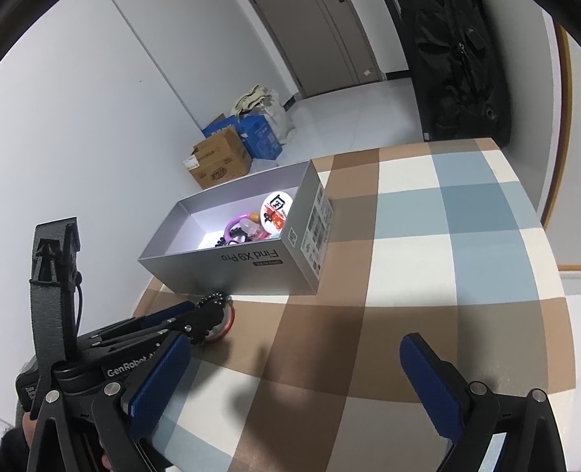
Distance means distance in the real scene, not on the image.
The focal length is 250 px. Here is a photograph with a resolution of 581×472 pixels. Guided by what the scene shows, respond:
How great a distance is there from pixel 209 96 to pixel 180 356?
1637mm

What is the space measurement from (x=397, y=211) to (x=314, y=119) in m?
1.733

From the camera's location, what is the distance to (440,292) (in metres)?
0.141

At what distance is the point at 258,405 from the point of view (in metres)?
0.139

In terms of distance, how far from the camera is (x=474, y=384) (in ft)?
0.181

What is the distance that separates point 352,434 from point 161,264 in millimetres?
213

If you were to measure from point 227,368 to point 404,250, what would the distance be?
16.4cm

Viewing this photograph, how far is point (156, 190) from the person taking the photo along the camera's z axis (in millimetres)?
1048

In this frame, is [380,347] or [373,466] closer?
[373,466]

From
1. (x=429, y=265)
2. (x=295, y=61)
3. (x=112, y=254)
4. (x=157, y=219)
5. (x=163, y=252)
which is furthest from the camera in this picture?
(x=295, y=61)

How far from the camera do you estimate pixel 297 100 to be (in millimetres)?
2356

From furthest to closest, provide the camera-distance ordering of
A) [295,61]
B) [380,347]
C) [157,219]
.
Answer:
[295,61] > [157,219] > [380,347]

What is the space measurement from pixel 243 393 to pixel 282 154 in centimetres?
146.9

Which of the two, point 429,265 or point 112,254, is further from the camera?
point 112,254

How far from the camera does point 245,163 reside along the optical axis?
3.838ft

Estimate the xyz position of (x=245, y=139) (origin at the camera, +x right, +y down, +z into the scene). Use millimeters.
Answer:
(-235, -511, 1250)

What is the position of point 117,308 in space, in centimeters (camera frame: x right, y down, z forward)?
(-72.3, 28.1, 83.5)

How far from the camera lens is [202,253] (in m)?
0.183

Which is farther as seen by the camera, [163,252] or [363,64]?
[363,64]

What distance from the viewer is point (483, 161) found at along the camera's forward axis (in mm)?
200

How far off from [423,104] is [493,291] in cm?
43.5

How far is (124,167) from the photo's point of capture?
895 millimetres

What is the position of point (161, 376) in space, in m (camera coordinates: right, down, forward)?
(-0.047, 0.049, 0.071)
